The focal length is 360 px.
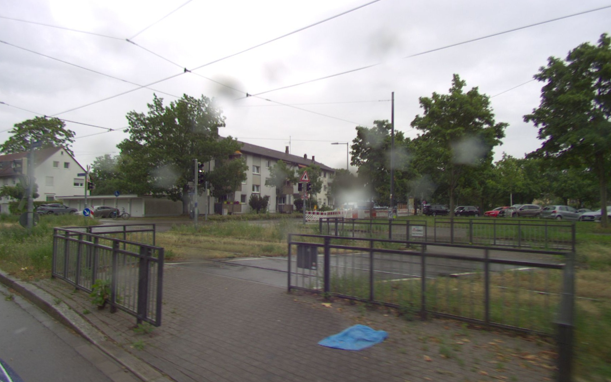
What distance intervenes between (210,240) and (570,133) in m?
18.1

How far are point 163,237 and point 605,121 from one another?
2169 centimetres

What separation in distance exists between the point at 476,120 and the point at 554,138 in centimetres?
482

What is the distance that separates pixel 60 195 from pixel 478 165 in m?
61.4

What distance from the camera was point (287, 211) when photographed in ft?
190

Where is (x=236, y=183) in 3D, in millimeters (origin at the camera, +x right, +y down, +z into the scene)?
(-7359, -778, 37514)

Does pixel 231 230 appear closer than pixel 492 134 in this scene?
Yes

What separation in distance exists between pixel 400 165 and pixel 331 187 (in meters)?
29.1

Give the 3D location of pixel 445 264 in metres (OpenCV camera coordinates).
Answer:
(4.38, 2.24, 11.35)

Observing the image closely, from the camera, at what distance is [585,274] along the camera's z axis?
24.2 feet

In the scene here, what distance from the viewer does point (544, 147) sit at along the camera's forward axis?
19.8 meters

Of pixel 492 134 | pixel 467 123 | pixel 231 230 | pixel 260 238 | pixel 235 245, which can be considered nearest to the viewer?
pixel 235 245

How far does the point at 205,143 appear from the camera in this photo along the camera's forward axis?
122 feet

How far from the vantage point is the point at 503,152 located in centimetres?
3612

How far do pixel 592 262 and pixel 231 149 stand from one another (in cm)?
3287

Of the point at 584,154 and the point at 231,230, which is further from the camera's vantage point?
the point at 584,154

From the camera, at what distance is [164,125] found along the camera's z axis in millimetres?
41744

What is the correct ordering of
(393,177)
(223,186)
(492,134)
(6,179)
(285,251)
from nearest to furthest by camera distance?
1. (285,251)
2. (492,134)
3. (393,177)
4. (223,186)
5. (6,179)

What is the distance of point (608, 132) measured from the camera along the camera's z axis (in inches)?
756

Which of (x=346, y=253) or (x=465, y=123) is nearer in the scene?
(x=346, y=253)

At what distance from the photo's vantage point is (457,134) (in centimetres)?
2151

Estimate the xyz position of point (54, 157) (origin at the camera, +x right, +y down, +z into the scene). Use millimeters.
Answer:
(-41075, -5330, 56577)

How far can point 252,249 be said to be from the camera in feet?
36.9
